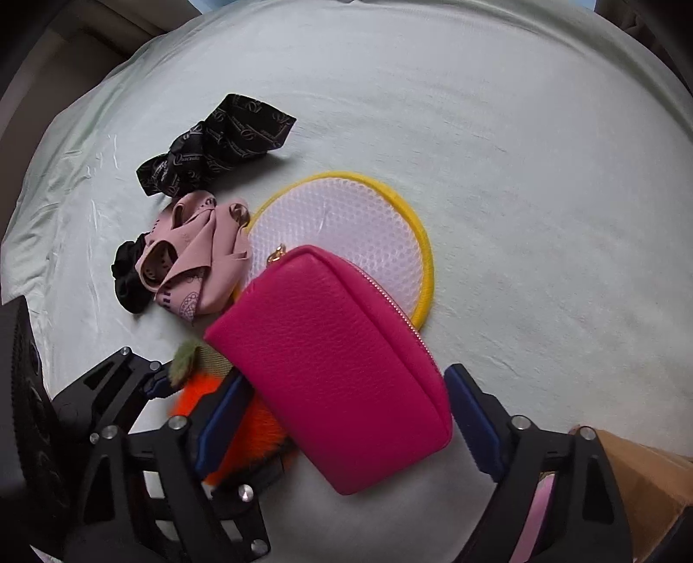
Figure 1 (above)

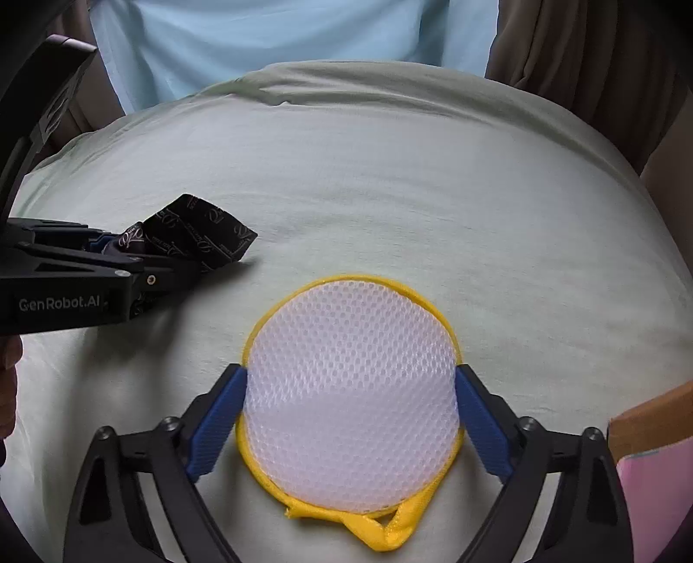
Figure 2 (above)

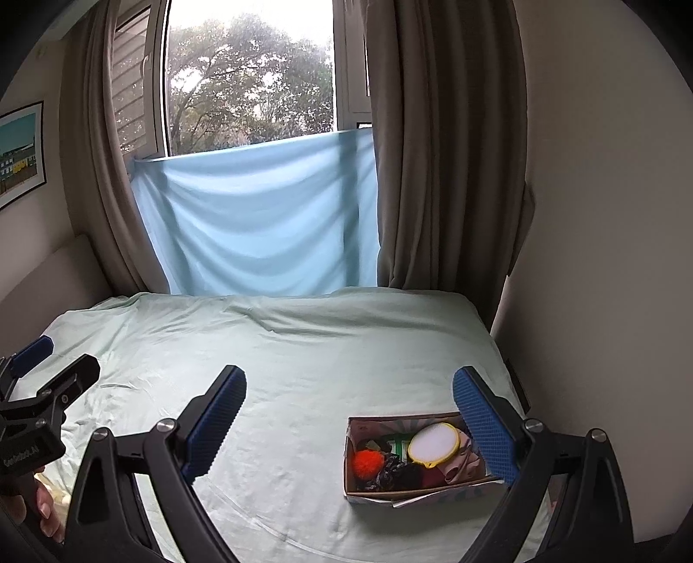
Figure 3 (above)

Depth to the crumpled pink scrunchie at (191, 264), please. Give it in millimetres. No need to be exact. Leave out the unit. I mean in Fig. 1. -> 120
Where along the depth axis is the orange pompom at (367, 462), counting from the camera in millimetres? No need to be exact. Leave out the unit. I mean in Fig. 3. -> 453
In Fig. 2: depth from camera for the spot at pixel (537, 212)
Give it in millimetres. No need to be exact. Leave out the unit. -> 173
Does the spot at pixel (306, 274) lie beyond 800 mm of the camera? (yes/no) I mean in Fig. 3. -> Yes.
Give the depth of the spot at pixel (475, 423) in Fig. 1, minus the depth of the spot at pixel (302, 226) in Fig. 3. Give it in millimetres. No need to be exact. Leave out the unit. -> -1058
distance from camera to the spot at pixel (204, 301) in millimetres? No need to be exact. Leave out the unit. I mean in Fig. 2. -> 133
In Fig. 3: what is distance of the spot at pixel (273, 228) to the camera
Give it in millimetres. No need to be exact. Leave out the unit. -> 1137
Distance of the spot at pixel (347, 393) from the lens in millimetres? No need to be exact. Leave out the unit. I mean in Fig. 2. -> 99
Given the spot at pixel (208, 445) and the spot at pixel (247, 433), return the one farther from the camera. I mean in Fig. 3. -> spot at pixel (247, 433)
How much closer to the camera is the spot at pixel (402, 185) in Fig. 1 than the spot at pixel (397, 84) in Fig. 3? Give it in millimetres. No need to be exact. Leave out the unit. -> 484
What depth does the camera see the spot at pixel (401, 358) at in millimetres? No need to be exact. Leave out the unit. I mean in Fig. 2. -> 105
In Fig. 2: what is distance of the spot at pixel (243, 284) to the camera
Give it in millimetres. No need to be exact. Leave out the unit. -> 139
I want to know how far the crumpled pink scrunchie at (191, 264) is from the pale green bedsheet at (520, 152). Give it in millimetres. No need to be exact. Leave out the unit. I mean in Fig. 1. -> 195
